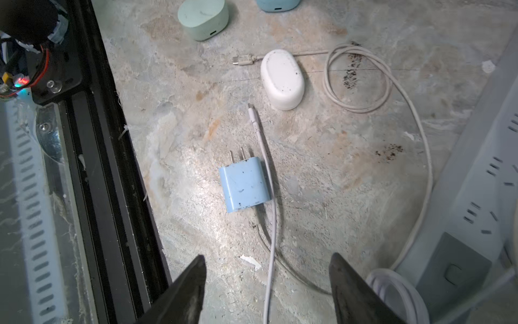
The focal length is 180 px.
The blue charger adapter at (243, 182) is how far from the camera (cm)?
Approximately 17.7 cm.
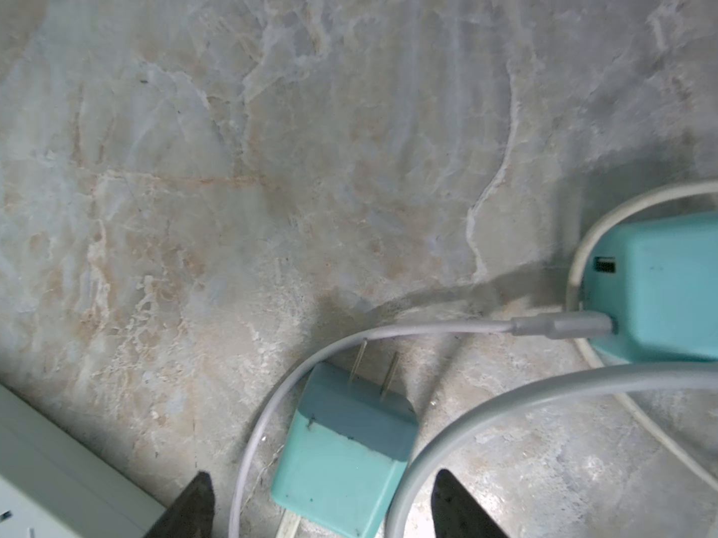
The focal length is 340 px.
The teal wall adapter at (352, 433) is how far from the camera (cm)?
Approximately 11.9 cm.
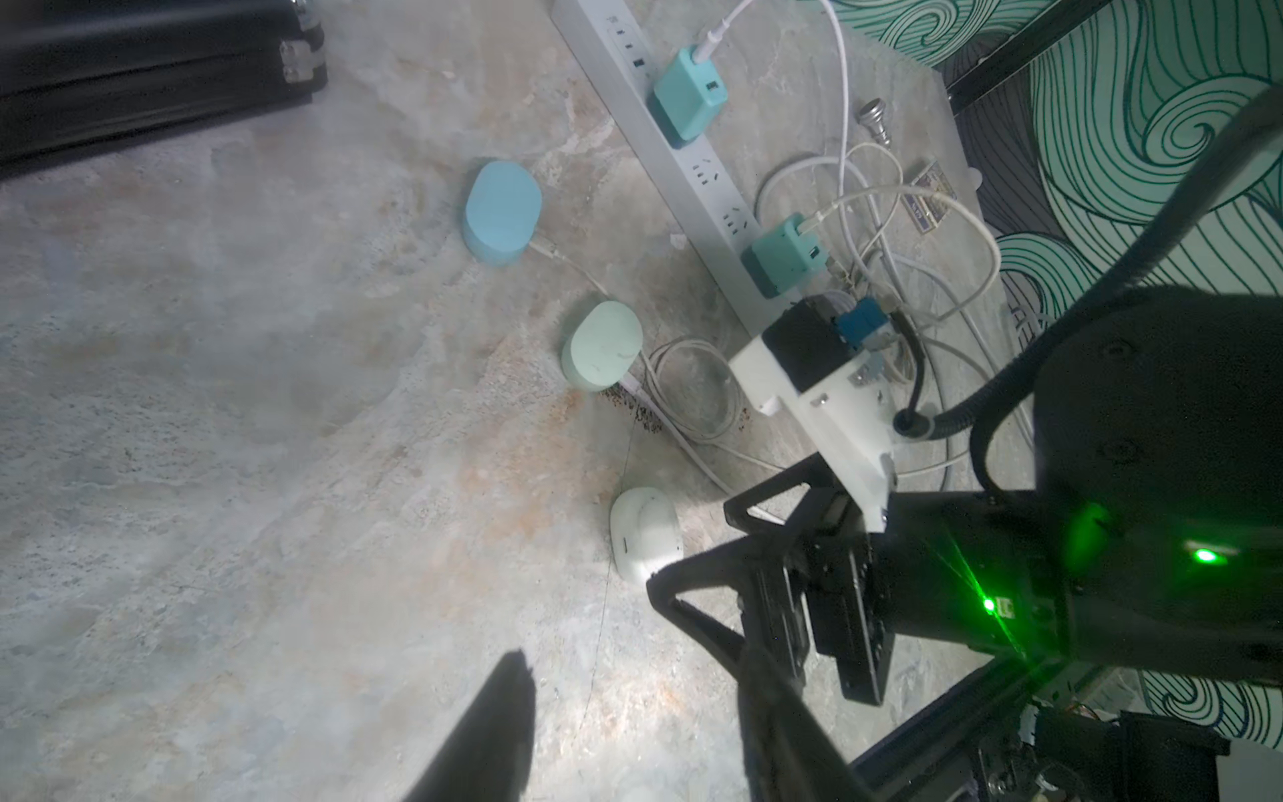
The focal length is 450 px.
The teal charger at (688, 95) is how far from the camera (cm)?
Approximately 30.5 cm.
